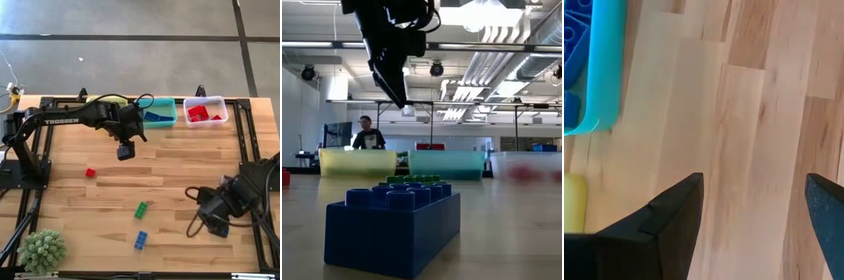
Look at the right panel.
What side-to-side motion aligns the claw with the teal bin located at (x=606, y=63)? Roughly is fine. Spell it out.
Left by one hundred twenty millimetres

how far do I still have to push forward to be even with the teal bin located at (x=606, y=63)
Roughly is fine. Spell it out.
One hundred twenty-four millimetres

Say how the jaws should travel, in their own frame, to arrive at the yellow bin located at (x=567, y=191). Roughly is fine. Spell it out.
Left by one hundred fifty-three millimetres, down by fifty-five millimetres, forward by eighty-seven millimetres

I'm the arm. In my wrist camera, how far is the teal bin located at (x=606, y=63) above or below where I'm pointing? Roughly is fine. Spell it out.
Up by forty-six millimetres

